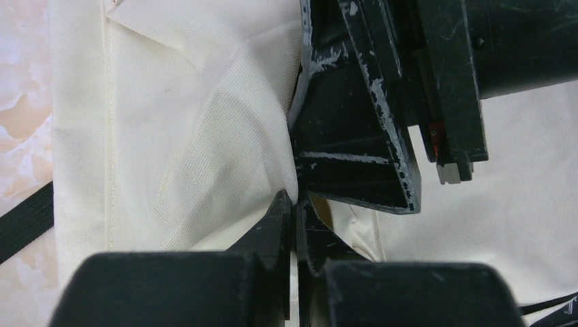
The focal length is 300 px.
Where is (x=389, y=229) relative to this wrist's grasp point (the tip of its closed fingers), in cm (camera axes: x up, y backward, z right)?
(-2.6, -5.3, 6.6)

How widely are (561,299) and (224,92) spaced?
0.867ft

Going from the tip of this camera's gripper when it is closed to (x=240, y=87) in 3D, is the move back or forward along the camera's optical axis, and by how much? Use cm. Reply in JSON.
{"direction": "back", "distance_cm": 2.1}

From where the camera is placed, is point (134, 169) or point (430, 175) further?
point (430, 175)

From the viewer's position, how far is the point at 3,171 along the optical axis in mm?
213

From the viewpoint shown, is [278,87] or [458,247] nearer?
[278,87]

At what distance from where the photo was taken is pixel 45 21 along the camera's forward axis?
0.221 m

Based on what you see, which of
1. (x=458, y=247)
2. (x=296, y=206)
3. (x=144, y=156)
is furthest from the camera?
(x=458, y=247)

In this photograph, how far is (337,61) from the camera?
106mm

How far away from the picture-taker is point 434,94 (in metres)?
0.094

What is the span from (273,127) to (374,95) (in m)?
0.049

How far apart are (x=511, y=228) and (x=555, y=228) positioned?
3.1 cm

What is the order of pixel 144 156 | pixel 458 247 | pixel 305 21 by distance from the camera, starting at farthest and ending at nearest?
1. pixel 458 247
2. pixel 144 156
3. pixel 305 21

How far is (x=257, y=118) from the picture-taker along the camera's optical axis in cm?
13.0

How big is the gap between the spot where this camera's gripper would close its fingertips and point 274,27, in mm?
89

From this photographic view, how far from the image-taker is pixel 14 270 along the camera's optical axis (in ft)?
0.688

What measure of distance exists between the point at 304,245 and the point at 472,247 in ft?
0.572

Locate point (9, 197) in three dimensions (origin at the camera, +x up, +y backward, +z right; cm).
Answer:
(-2.5, -21.2, -20.7)

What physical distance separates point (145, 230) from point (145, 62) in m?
0.106

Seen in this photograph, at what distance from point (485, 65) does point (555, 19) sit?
0.060 ft

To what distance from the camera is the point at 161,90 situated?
18.3cm

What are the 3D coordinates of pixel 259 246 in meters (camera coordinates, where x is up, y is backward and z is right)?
(-0.023, -0.081, -0.010)

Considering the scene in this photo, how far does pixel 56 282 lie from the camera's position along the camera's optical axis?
0.692 feet

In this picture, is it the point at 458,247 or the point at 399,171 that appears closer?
the point at 399,171

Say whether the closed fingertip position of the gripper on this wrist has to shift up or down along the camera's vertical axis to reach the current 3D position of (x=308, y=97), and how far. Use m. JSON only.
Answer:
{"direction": "up", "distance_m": 0.047}

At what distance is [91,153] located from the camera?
0.188 m

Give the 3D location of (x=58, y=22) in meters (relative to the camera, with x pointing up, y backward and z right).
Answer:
(0.091, -0.188, -0.152)
